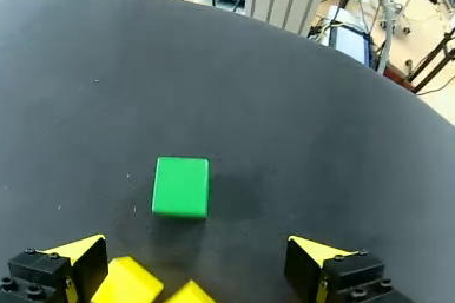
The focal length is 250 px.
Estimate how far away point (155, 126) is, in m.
0.185
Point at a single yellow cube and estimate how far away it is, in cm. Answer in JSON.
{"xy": [126, 290], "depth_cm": 11.7}
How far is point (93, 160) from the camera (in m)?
0.178
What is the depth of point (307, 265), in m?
0.081
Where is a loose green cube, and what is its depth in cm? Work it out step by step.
Pixel: (183, 186)
Opposite edges: (179, 217), (183, 157)
Apparent size = √((183 - 179)² + (217 - 157)²) = 60 px
Actual size ≈ 3.4 cm
Depth = focal length · actual size / apparent size = 250 · 3.4 / 60 = 14.2 cm
